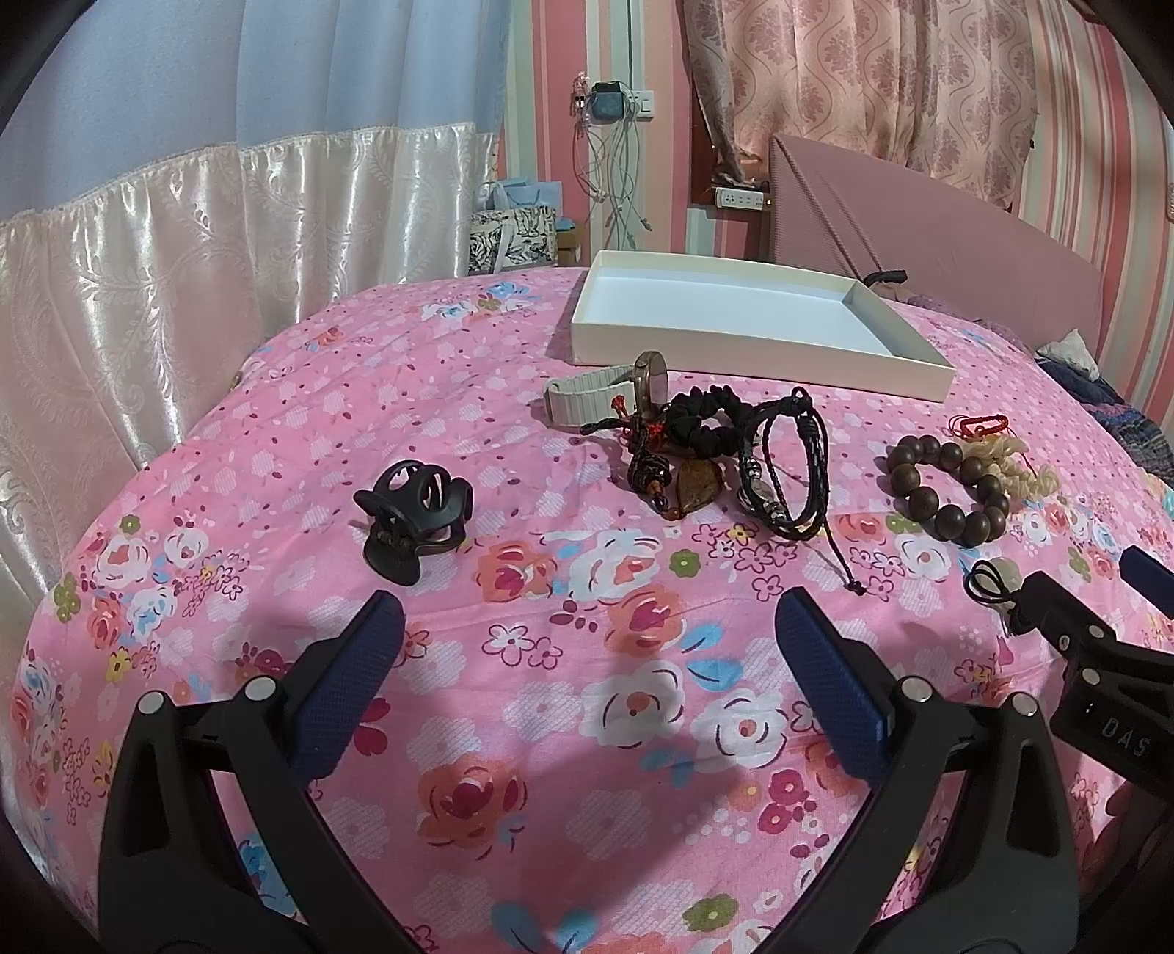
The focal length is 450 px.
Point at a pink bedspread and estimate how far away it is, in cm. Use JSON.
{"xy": [588, 750], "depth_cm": 13.1}
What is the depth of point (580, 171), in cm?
111.4
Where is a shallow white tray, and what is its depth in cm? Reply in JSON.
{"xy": [715, 316], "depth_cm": 41.2}
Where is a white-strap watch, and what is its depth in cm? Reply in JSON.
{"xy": [580, 398], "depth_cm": 25.4}
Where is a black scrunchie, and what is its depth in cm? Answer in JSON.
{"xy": [690, 409], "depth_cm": 25.7}
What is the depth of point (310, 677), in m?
0.066
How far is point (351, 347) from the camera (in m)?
0.363
